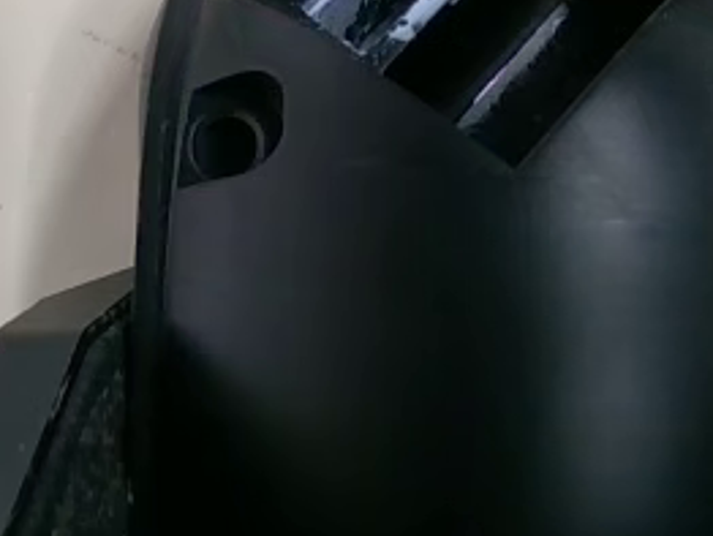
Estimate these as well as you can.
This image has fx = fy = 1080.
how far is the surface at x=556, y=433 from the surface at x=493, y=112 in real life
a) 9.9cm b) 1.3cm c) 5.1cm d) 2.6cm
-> d
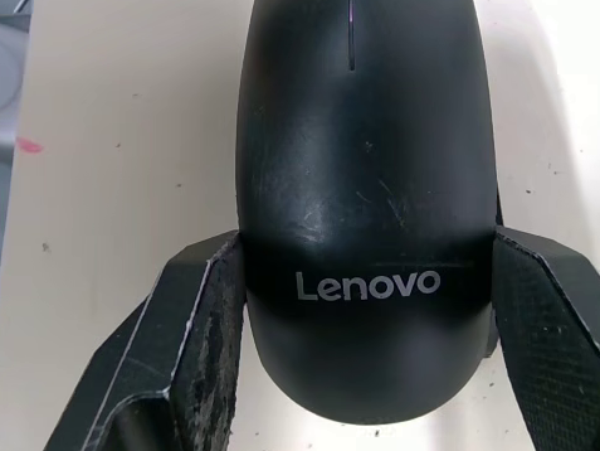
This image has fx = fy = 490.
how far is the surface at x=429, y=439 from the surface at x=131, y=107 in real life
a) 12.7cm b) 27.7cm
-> a
